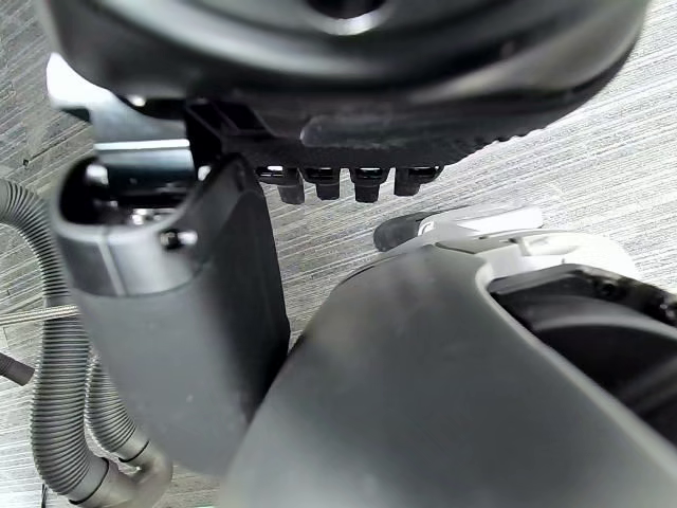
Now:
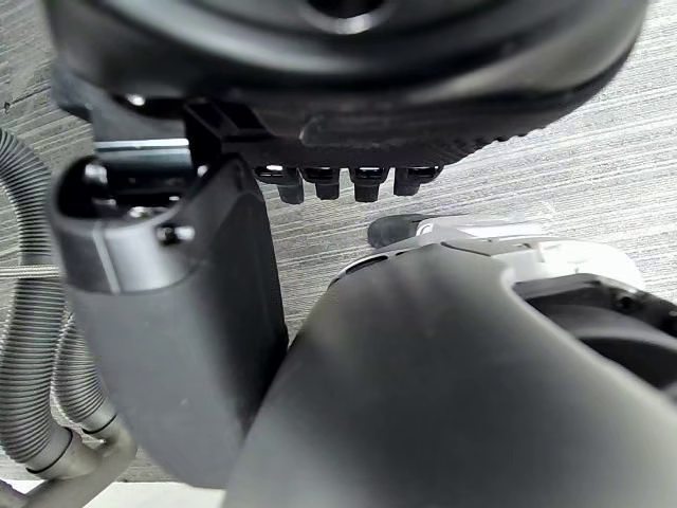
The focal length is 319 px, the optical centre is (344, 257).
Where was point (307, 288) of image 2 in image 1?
[322, 299]
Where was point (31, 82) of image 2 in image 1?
[45, 137]
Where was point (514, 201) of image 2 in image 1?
[518, 187]
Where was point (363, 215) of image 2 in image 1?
[368, 221]
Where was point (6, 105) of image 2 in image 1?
[25, 162]
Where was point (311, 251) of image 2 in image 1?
[322, 263]
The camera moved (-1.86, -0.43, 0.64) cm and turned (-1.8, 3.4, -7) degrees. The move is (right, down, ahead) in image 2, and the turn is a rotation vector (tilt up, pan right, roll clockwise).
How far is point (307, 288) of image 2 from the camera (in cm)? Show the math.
Same point in image 1: (322, 299)
Lens distortion: small
Without the rotation = (322, 299) rotated by (1.8, -3.4, 7) degrees = (299, 285)
Shift in x = 299 - 307 = -8 px, too small to triangulate
Depth ≈ 69.3 cm
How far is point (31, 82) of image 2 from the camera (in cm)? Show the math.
Same point in image 1: (45, 137)
Lens distortion: too large to triangulate
Depth ≈ 77.8 cm
